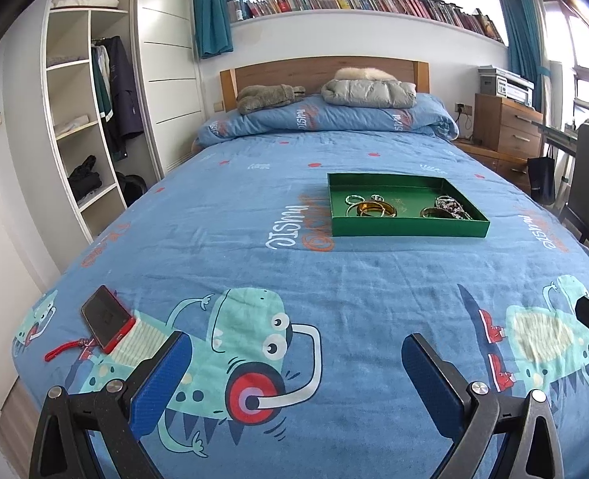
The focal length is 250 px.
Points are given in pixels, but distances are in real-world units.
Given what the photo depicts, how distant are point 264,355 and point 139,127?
151.2cm

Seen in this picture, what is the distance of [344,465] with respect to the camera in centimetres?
14.0

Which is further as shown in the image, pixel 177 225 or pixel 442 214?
pixel 177 225

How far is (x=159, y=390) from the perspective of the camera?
0.071 meters

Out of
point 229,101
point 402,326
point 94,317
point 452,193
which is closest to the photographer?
point 402,326

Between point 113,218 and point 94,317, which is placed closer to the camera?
point 94,317

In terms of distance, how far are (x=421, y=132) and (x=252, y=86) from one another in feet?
3.537

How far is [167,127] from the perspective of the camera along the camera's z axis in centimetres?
136.9

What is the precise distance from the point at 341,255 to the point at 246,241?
161 millimetres

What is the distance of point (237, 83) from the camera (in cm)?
162.3

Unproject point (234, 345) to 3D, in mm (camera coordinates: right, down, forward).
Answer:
(-69, 120, 258)

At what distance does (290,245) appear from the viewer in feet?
1.276

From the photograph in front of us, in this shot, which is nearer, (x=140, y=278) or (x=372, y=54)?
(x=140, y=278)

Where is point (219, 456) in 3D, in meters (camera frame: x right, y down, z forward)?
(-0.070, 0.196, 0.154)

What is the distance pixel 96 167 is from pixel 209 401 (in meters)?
1.411

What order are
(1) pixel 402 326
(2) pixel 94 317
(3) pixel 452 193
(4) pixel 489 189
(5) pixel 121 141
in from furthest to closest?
(5) pixel 121 141
(4) pixel 489 189
(3) pixel 452 193
(2) pixel 94 317
(1) pixel 402 326

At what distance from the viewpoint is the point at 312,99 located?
1.328 m

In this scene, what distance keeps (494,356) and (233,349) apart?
0.303m

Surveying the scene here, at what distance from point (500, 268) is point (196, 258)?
504 mm

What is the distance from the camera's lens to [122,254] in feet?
1.499

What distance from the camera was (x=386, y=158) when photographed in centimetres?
79.0

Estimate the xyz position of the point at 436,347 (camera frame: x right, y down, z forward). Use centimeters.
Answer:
(15.3, 11.2, 21.6)

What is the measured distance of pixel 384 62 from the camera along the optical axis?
1.381 meters
